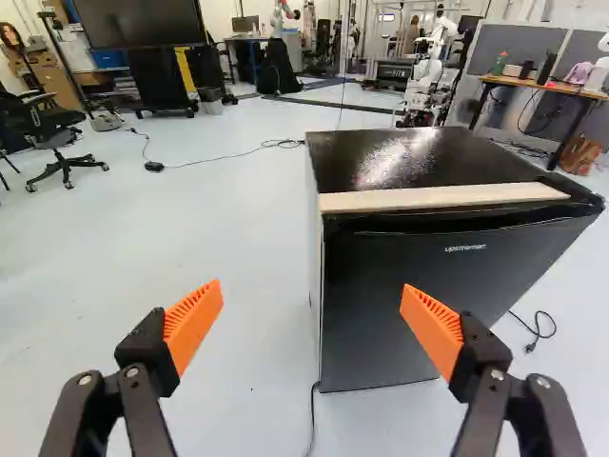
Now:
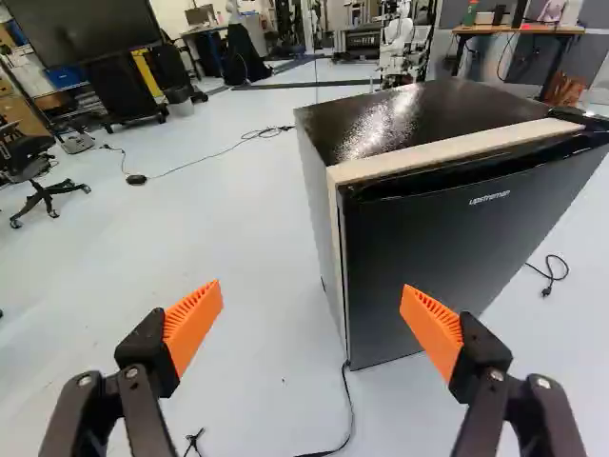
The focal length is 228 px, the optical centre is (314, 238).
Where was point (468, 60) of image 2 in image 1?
[490, 108]
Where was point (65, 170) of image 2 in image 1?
[88, 146]
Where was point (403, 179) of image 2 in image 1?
[385, 218]
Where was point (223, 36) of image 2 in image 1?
[263, 47]
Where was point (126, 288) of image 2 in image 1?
[120, 268]
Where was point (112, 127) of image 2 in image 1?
[142, 113]
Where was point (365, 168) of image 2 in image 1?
[352, 202]
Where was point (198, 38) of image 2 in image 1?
[239, 45]
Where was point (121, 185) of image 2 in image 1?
[139, 169]
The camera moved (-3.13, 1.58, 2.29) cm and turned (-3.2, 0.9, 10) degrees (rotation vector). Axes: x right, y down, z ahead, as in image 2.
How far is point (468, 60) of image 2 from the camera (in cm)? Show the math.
Match in image 1: (490, 108)
Lens distortion: small
Corrected for the turn = (490, 108) rotated by (3.2, -0.9, -10) degrees = (464, 63)
Shift in x = 464 − 468 = -4 px, too small to triangulate
Estimated depth ≈ 261.5 cm
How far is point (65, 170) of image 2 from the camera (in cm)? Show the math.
Match in image 1: (88, 146)
Lens distortion: too large to triangulate
Estimated depth ≈ 269.3 cm
